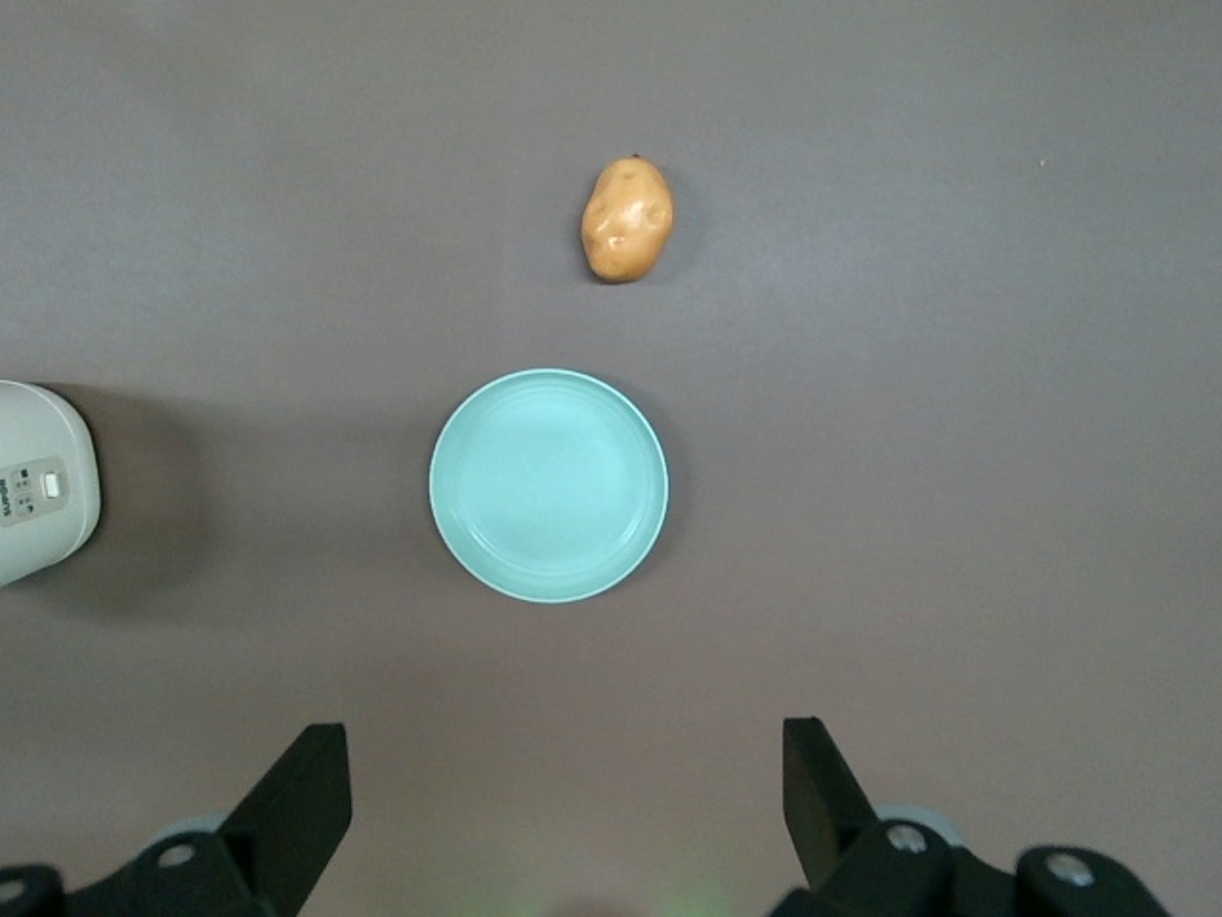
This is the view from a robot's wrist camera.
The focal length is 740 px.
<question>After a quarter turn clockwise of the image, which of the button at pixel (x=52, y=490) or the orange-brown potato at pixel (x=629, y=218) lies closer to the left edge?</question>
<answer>the button</answer>
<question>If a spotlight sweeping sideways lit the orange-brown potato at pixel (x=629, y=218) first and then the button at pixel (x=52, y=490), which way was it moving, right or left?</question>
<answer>left</answer>
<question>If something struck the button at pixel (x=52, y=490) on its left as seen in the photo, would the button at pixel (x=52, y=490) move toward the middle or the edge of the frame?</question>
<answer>the middle</answer>
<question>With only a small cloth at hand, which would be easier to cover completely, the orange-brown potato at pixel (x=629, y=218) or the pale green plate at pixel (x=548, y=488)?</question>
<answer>the orange-brown potato</answer>
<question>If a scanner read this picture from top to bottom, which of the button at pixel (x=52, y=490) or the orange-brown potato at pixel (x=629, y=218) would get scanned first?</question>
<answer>the orange-brown potato</answer>
